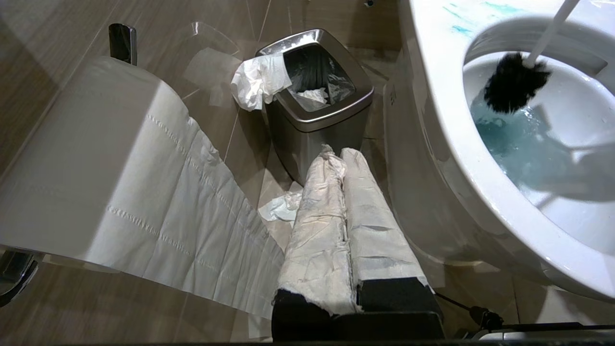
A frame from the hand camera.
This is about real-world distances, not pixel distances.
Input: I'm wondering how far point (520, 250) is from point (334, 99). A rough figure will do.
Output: 0.49 meters
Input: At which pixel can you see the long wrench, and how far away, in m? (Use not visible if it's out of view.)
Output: not visible
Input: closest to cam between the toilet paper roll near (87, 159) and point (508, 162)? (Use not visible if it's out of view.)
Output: The toilet paper roll near (87, 159) is closer to the camera.
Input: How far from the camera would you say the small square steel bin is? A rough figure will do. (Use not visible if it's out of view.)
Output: 0.58 meters from the camera.
